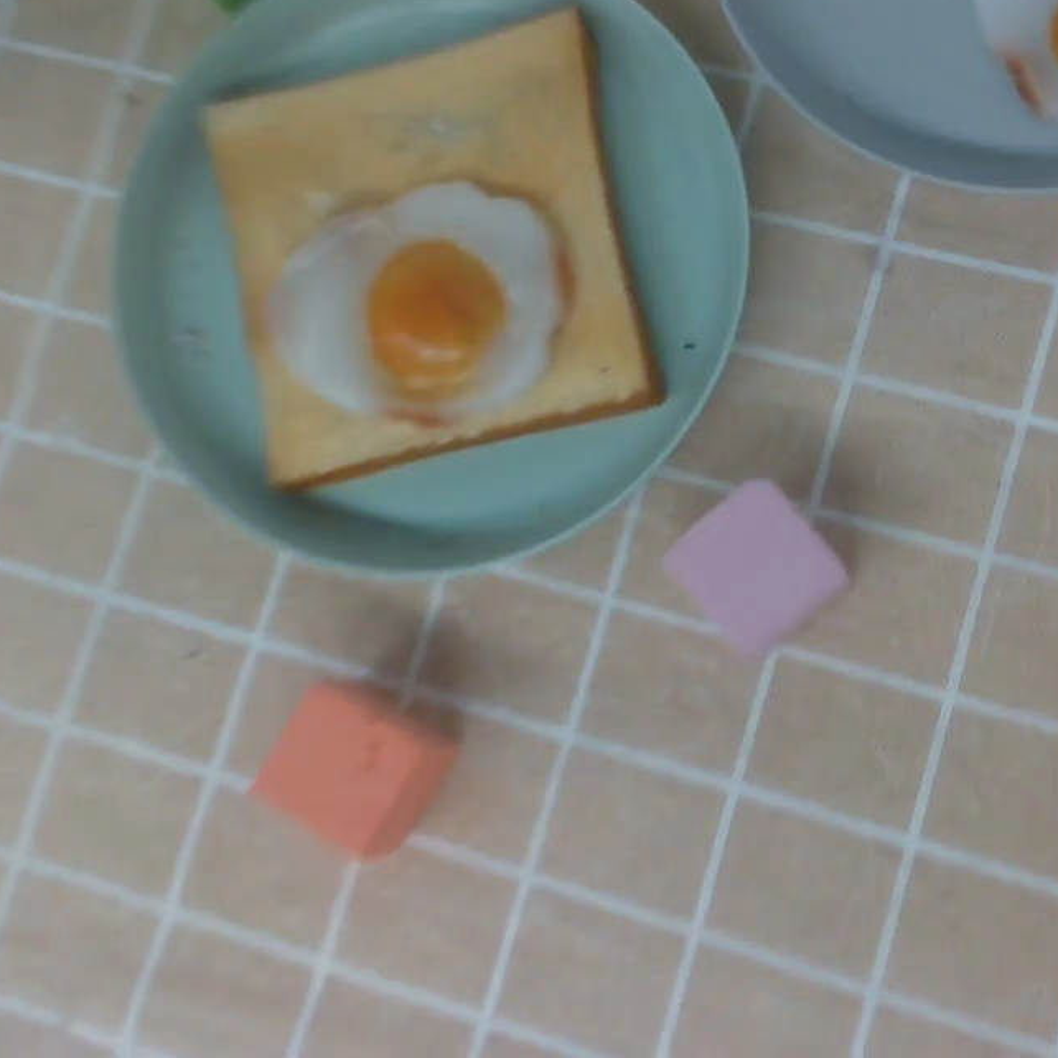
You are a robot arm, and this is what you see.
From this photo, how wide is the sandwich @ (x=444, y=318)?
(1) 5.6 centimeters
(2) 11.1 centimeters
=> (2)
How wide is the toast @ (x=480, y=112) from the gripper's point of view?
(1) 7.5 centimeters
(2) 24.1 centimeters
(3) 16.3 centimeters
(4) 11.1 centimeters
=> (4)
In three-dimensional space, how far apart are the sandwich @ (x=444, y=318) and the toast @ (x=480, y=112)?
(1) 6.4 centimeters
(2) 3.2 centimeters
=> (1)
Give the depth of the toast @ (x=480, y=112) relative to the camera.
(1) 42.8 centimeters
(2) 86.1 centimeters
=> (1)
What distance is the sandwich @ (x=444, y=318) from the camera at?
(1) 40.9 centimeters
(2) 66.7 centimeters
=> (1)
